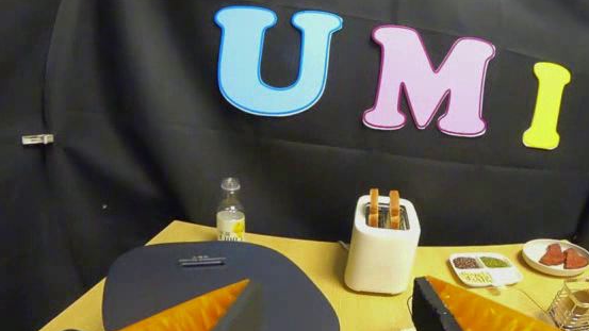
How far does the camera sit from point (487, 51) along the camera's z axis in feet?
2.571

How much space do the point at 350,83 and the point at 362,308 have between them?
60.5cm

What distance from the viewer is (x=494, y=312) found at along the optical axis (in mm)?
101

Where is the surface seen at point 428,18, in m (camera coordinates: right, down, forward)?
(0.357, -0.449, 0.788)

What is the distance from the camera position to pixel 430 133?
84.0cm

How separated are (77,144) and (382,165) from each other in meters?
0.882

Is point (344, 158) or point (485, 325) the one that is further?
point (344, 158)

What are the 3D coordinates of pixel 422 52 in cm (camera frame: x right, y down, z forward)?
(33.4, -33.6, 80.7)

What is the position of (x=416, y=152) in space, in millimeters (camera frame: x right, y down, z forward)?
(320, -34, 851)

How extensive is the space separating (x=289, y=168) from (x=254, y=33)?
420 mm

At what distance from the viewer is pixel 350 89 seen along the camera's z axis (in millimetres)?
843

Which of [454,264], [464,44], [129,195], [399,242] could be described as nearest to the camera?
[399,242]

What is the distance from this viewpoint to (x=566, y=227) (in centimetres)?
84.4

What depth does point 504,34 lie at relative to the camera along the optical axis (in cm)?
76.9

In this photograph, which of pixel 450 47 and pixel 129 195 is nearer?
pixel 450 47

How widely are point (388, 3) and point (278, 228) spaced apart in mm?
758

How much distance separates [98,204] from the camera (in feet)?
3.092

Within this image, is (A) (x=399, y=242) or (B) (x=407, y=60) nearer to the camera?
(A) (x=399, y=242)

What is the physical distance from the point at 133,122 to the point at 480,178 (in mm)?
986

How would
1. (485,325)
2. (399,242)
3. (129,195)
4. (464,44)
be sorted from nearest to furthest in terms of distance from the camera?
(485,325) → (399,242) → (464,44) → (129,195)

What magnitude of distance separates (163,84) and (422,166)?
743 millimetres

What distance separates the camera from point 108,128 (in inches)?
35.03

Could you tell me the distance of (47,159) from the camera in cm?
81.6
